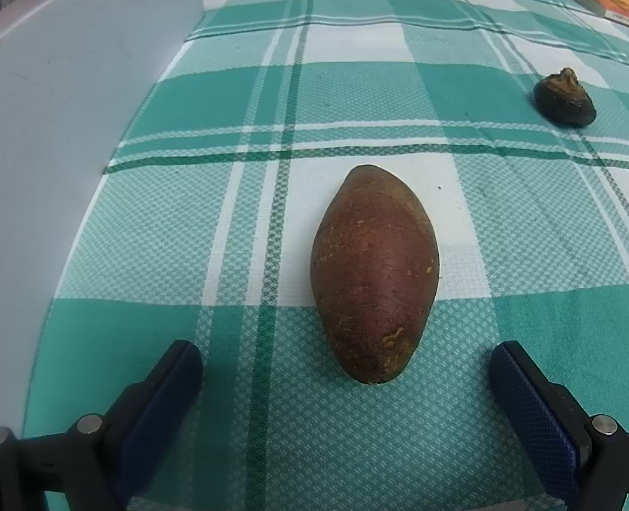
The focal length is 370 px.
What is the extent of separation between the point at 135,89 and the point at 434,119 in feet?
0.619

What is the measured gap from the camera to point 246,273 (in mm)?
136

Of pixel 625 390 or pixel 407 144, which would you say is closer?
pixel 625 390

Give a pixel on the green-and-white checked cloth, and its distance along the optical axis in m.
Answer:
(497, 38), 0.250 m

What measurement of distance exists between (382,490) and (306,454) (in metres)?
0.025

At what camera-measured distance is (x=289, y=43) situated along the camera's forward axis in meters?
0.250

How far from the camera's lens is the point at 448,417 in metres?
0.099

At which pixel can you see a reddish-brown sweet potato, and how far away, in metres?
(375, 274), 0.096 metres

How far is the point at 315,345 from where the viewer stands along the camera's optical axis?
118mm

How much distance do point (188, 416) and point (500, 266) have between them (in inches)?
4.79

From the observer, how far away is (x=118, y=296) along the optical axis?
0.134 meters

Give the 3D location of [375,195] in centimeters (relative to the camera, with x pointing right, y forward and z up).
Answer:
(1.8, 11.1, 1.8)

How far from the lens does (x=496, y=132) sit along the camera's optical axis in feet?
0.567

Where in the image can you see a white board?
(15, 159)

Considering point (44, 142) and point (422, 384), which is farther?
point (44, 142)

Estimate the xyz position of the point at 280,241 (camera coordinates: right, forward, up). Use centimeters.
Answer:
(-1.3, 14.3, 0.5)

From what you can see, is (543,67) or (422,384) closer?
(422,384)

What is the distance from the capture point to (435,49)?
23.3cm

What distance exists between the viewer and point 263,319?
0.125m

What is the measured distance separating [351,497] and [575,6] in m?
0.627
